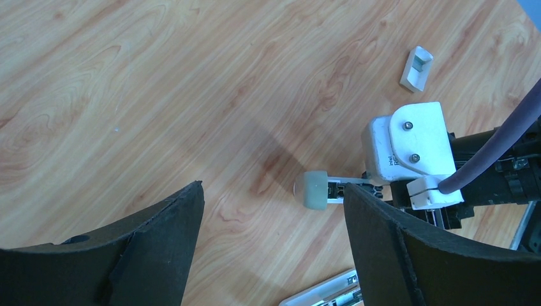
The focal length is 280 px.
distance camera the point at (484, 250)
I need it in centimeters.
The depth is 6.5 cm.
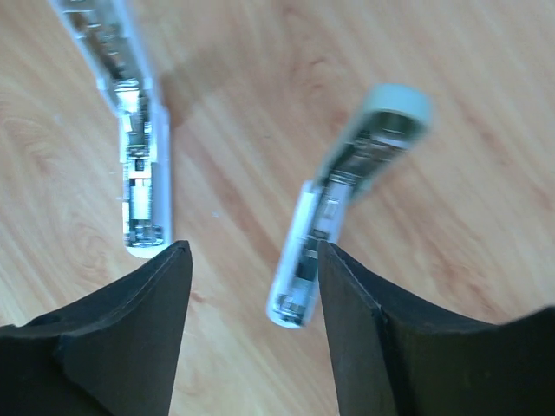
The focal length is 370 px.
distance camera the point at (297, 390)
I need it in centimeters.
The depth is 26.7 cm.
